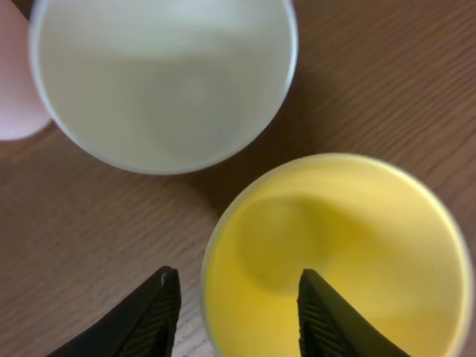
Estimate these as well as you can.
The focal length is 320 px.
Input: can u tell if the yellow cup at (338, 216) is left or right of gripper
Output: right
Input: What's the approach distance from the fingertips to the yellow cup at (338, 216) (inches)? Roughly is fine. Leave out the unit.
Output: 3
